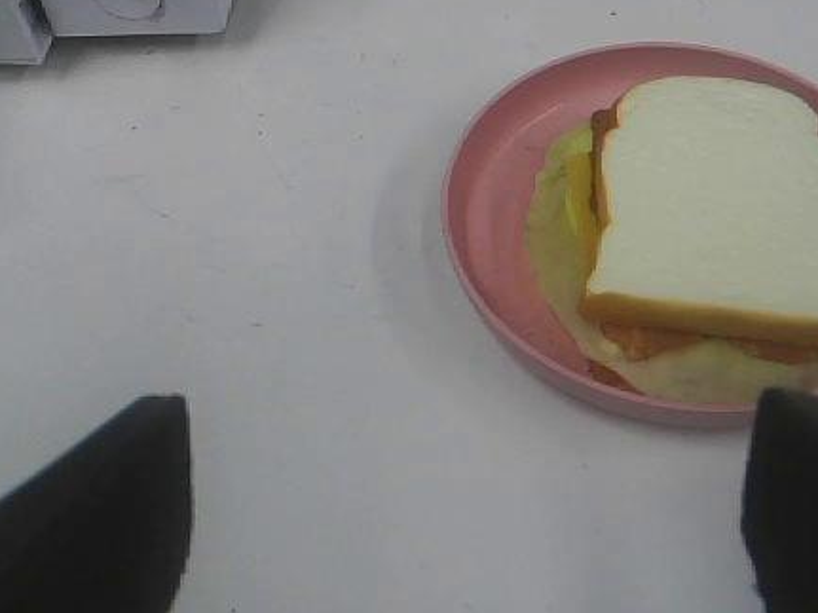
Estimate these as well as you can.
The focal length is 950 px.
Query: From the fingertips, how far forward (along the gripper axis) is the sandwich located at column 725, row 219? Reply in plain English.
Result: The approach-axis offset between the TCP and the sandwich located at column 725, row 219 is 25.3 cm.
Query: what sideways move puts the gripper in line with the sandwich located at column 725, row 219? Reply in plain English.
Result: Lining my fingers up with the sandwich located at column 725, row 219 takes a sideways move of 10.9 cm right.
